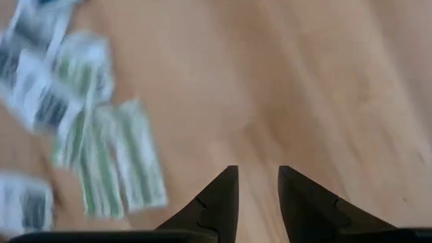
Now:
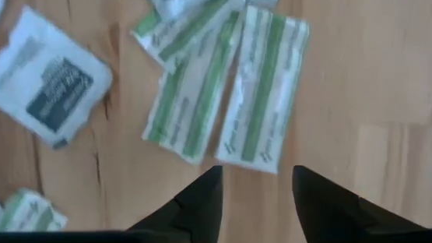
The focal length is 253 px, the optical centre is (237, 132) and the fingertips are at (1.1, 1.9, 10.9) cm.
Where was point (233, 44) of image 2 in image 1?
[103, 136]
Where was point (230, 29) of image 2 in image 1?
[94, 129]
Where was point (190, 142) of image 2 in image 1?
[112, 205]
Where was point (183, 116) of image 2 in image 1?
[100, 191]
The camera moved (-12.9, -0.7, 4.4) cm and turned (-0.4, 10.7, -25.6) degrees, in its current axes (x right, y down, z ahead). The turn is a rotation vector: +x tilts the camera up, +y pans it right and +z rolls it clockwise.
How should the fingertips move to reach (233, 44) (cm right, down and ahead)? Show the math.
Match in image 1: (103, 136)
Lens distortion: small
With the camera's turn undone = (103, 136) rotated by (0.4, -10.7, 25.6) degrees = (50, 58)
Parallax in x = 50 − 233 = -183 px
Pixels from centre = 50 − 237 = -187 px
Depth = (focal length × move right − pixels from centre × move ahead) ÷ parallax = (253 × (-12.9) − (-187) × 4.4) ÷ (-183) = (-3263.7 − (-822.8)) ÷ (-183) = -2440.9 ÷ (-183) = 13.3 cm
Right of the camera = (x − centre x) × depth ÷ focal length = (233 − 237) × 13.3 ÷ 253 = -0.2 cm
Down from the camera = (y − centre y) × depth ÷ focal length = (44 − 132) × 13.3 ÷ 253 = -4.6 cm
Offset = (right, down, depth) − fingertips = (-0.2, -4.6, 13.3) − (1.1, 1.9, 10.9) = (-1.3, -6.5, 2.4) cm
Between the fingers? no
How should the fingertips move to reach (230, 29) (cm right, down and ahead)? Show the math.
Match in image 1: (94, 129)
Lens distortion: small
With the camera's turn undone = (94, 129) rotated by (0.4, -10.7, 25.6) degrees = (44, 46)
Parallax in x = 44 − 230 = -186 px
Pixels from centre = 44 − 237 = -193 px
Depth = (focal length × move right − pixels from centre × move ahead) ÷ parallax = (253 × (-12.9) − (-193) × 4.4) ÷ (-186) = (-3263.7 − (-849.2)) ÷ (-186) = -2414.5 ÷ (-186) = 13.0 cm
Right of the camera = (x − centre x) × depth ÷ focal length = (230 − 237) × 13.0 ÷ 253 = -0.4 cm
Down from the camera = (y − centre y) × depth ÷ focal length = (29 − 132) × 13.0 ÷ 253 = -5.3 cm
Offset = (right, down, depth) − fingertips = (-0.4, -5.3, 13.0) − (1.1, 1.9, 10.9) = (-1.5, -7.2, 2.1) cm
Between the fingers? no
